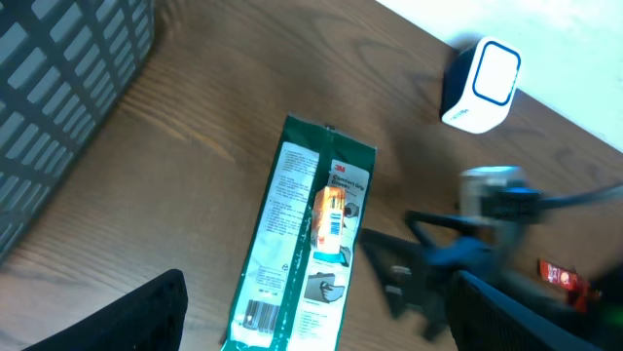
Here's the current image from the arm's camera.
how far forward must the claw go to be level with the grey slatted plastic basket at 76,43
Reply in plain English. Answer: Roughly 15.6 cm.
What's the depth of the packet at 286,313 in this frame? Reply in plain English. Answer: 36.6 cm.
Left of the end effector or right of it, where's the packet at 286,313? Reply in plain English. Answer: Should be left.
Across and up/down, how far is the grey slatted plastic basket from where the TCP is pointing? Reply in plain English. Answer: About 15.8 cm to the left and 6.0 cm up.
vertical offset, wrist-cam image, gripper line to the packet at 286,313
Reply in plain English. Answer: Go 23.2 cm down.
